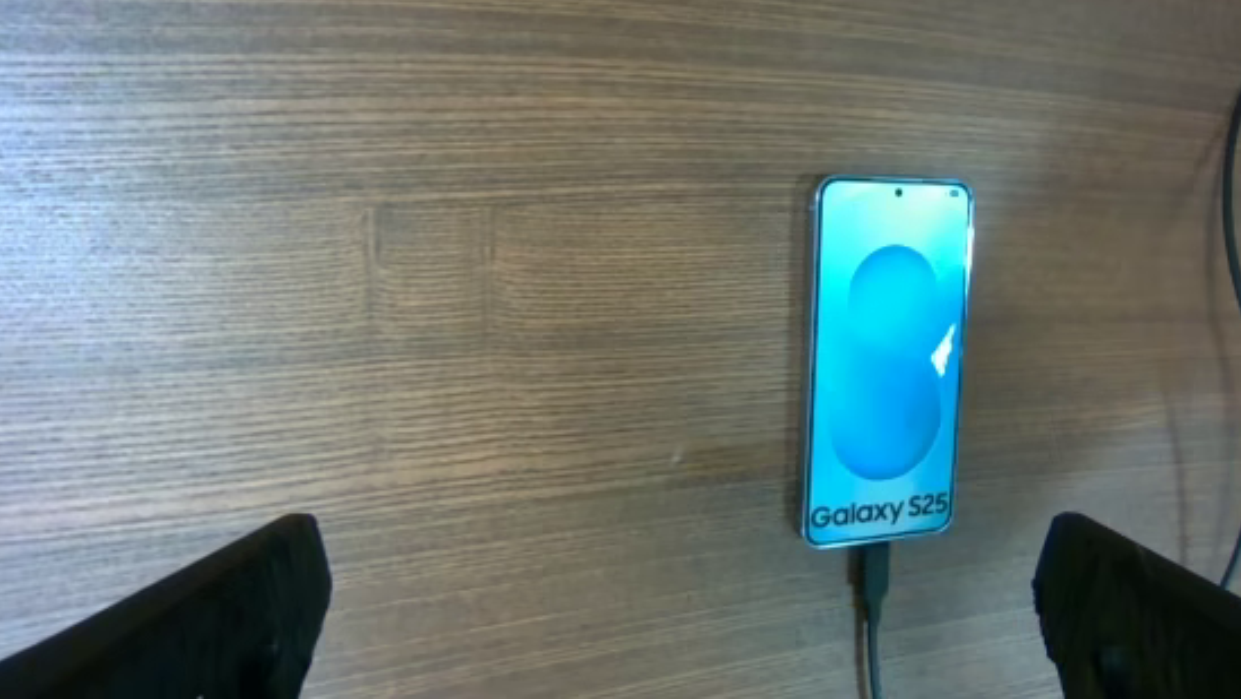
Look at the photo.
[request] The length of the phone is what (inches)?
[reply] That's around 5.7 inches.
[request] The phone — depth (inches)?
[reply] About 11.3 inches from the camera.
